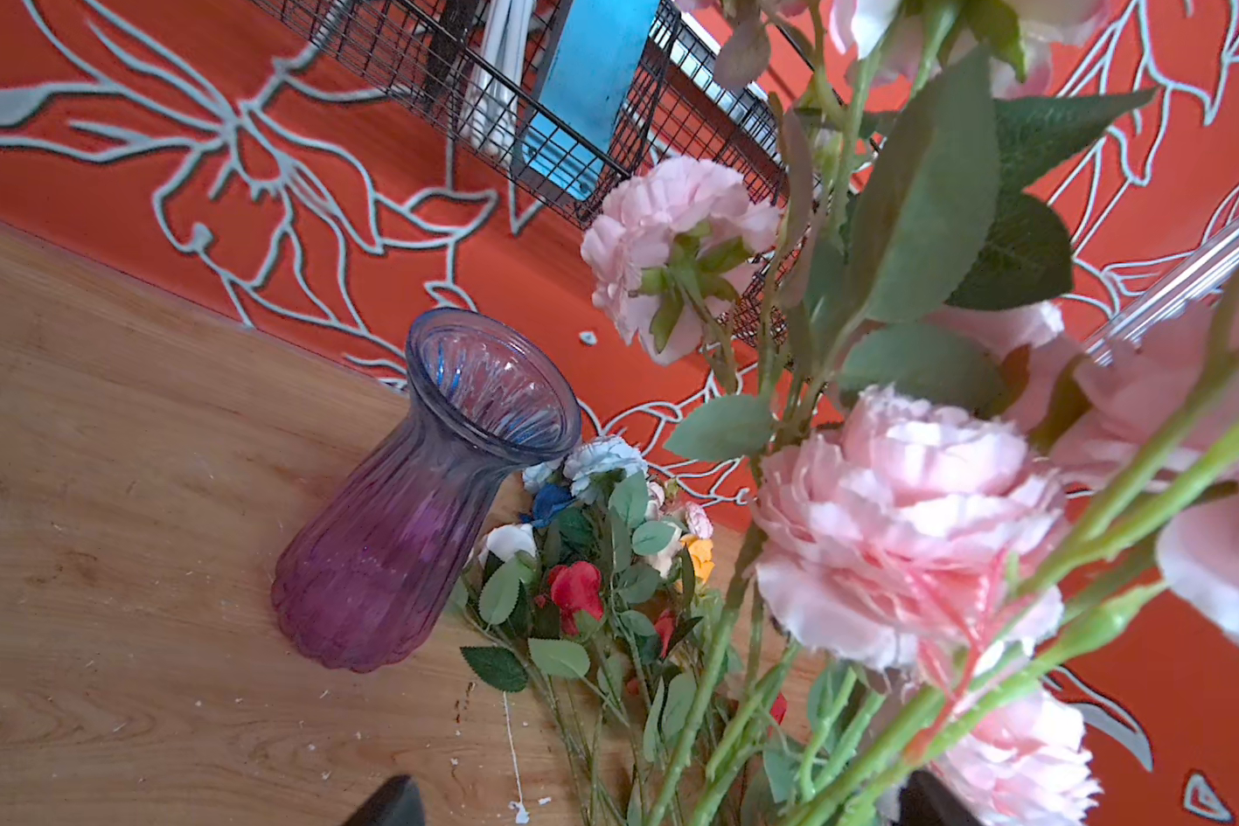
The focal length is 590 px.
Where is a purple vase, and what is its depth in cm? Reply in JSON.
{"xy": [366, 572], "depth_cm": 34.0}
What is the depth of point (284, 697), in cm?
35.6
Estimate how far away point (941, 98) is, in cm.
12.2
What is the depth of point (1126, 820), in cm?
62.9
